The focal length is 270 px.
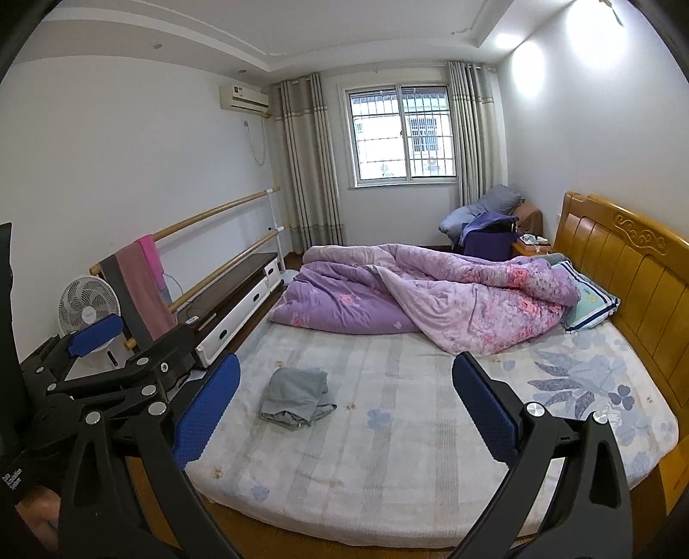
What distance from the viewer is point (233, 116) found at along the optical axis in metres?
2.39

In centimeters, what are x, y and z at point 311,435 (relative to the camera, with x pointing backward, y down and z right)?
(-76.9, 51.5, -10.6)

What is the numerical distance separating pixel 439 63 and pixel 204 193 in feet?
10.42

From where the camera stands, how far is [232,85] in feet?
6.80

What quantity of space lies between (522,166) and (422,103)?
152.5 centimetres

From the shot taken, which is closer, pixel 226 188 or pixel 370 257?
pixel 370 257

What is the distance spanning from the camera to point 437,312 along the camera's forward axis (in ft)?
3.81

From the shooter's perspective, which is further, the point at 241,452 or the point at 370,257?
the point at 370,257

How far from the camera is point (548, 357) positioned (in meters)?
0.87

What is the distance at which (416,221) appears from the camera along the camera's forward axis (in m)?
3.30

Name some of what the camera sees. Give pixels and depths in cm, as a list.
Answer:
- pale flowered bed sheet [409, 451]: 66.7 cm
- folded grey garment [297, 397]: 85.9 cm
- crumpled purple quilt [422, 301]: 121.0 cm

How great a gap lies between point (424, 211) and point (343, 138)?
142.2 cm

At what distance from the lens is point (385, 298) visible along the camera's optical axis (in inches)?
53.70

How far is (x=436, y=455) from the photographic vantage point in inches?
24.89

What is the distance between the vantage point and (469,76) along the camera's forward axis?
89.10 inches

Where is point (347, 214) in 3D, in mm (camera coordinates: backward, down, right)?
(-3487, -892, 52)

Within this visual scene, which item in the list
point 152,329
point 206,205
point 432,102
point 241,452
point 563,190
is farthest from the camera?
point 432,102

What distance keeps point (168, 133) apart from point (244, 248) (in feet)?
5.07
